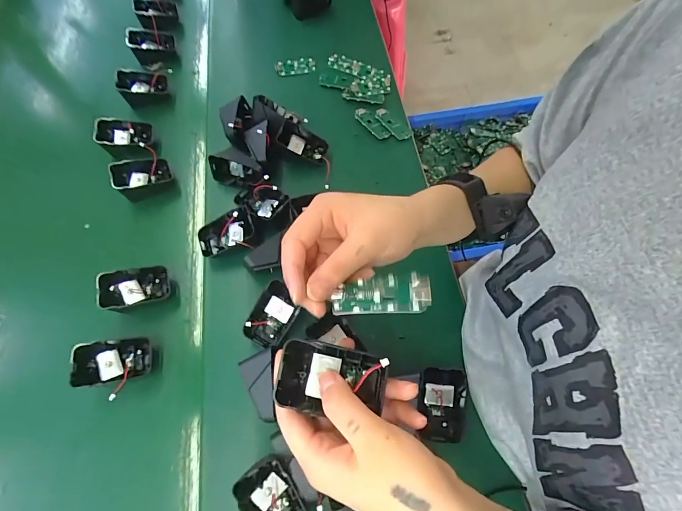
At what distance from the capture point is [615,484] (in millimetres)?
189

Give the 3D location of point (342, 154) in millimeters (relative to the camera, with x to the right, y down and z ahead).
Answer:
(2, -144, 499)

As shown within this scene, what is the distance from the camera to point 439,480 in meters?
0.197

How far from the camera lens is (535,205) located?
0.256m

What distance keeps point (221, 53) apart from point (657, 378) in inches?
26.38

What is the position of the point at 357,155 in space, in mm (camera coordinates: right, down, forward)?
(24, -145, 507)

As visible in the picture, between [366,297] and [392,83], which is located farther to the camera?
[392,83]

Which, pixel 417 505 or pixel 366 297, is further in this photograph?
pixel 366 297

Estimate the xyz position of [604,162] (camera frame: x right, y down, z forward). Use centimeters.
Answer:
(15.9, -5.6, 21.1)

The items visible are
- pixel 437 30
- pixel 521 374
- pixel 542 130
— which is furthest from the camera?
pixel 437 30

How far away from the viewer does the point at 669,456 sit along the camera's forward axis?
16.2 cm

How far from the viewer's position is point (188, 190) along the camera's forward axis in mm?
475

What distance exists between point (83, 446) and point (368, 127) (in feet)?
1.722

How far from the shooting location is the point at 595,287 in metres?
0.201

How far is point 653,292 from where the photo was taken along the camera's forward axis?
0.575 ft

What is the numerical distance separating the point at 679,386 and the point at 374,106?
0.486 metres

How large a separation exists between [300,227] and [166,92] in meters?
0.443

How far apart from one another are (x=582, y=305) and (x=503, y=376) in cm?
14.4

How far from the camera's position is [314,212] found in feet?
0.834

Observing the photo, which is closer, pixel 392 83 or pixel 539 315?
pixel 539 315

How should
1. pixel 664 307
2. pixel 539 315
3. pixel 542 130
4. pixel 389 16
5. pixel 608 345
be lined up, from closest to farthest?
pixel 664 307 → pixel 608 345 → pixel 539 315 → pixel 542 130 → pixel 389 16

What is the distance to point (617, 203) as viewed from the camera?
0.196m

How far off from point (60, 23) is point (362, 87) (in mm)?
1050
